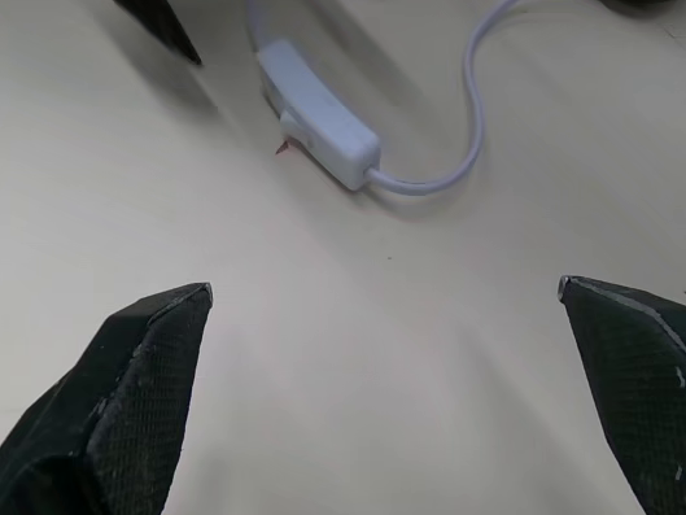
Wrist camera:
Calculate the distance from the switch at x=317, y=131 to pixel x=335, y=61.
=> Approx. 5.9 cm.
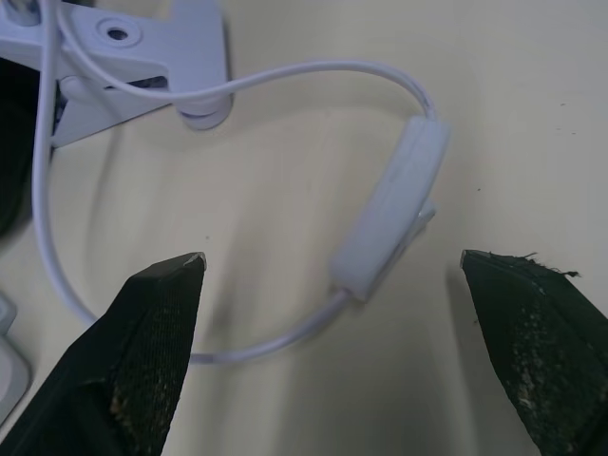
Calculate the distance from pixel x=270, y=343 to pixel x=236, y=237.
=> Approx. 4.5 cm.
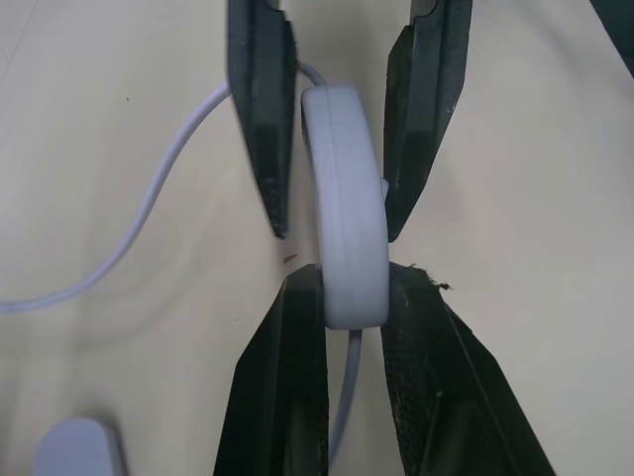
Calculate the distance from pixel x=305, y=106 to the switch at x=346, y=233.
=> Approx. 3.1 cm.
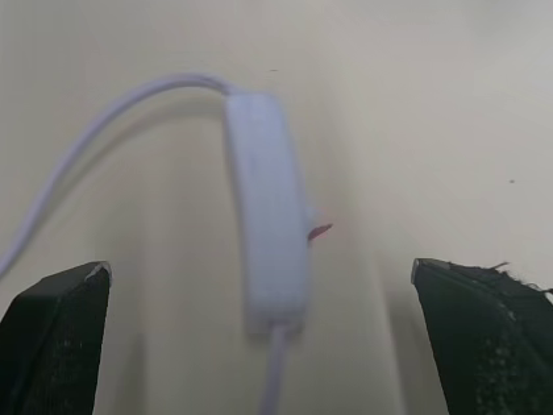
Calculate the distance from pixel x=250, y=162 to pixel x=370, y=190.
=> Approx. 3.3 cm.
